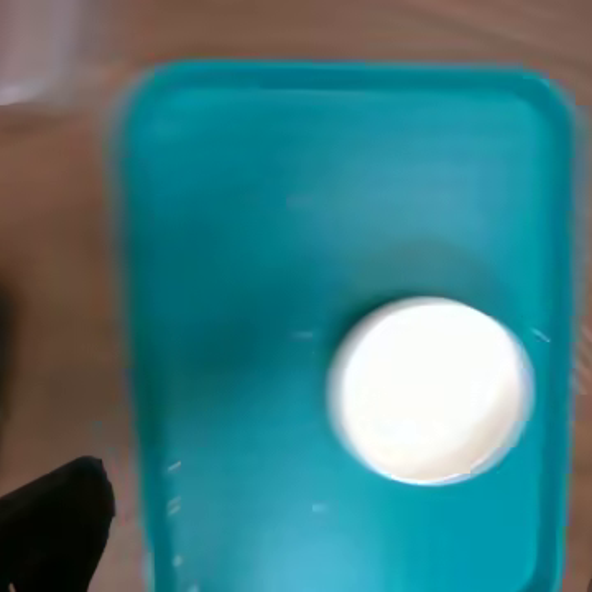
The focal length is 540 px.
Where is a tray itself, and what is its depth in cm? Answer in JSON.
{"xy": [341, 188], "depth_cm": 35.5}
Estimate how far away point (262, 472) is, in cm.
37.6
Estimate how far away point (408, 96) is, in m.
0.35
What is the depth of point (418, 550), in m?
0.40
